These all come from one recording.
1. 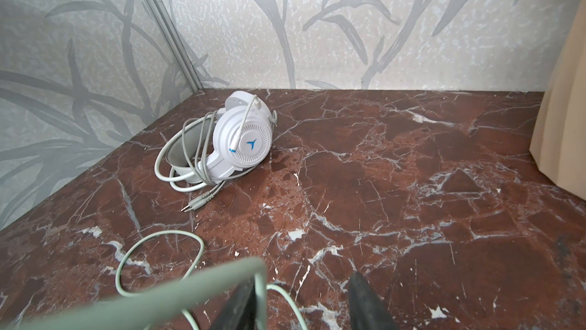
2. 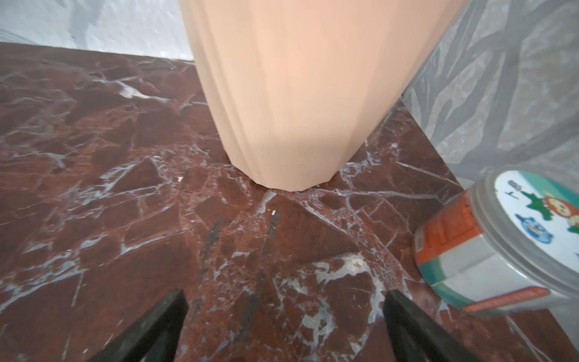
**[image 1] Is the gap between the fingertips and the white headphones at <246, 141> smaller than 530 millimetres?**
Yes

